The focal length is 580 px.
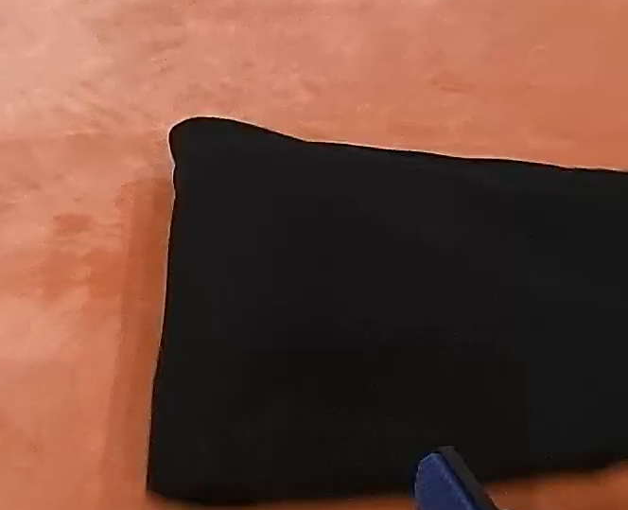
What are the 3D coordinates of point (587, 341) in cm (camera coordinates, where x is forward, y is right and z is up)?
(26.2, 13.5, -3.8)

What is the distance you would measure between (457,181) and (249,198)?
0.120 m

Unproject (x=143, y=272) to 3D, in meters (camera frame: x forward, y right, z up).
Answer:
(0.340, -0.101, -0.010)

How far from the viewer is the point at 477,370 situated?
25.3cm

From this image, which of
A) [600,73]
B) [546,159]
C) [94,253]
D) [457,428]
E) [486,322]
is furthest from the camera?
[600,73]

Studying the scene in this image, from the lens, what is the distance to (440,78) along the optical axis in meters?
0.512

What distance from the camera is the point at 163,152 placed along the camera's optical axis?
0.420 metres

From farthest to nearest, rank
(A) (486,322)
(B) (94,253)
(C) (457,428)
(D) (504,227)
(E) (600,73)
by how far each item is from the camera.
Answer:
(E) (600,73) > (B) (94,253) > (D) (504,227) > (A) (486,322) > (C) (457,428)

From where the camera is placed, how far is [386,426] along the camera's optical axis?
235mm

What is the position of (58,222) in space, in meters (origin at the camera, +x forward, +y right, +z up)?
(0.367, -0.170, 0.024)

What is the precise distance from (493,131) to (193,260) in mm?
290

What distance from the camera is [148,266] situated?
13.55 inches

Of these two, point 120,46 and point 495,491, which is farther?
point 120,46

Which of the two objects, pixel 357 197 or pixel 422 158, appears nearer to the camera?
pixel 357 197

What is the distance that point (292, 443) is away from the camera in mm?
227

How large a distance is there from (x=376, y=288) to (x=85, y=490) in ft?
0.551

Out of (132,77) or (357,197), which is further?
(132,77)

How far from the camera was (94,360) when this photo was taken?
29.6cm

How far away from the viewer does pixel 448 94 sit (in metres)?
0.492

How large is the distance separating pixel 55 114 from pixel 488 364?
15.71 inches

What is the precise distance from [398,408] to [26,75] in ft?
1.576

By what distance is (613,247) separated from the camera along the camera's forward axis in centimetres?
30.1

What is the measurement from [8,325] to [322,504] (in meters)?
0.205
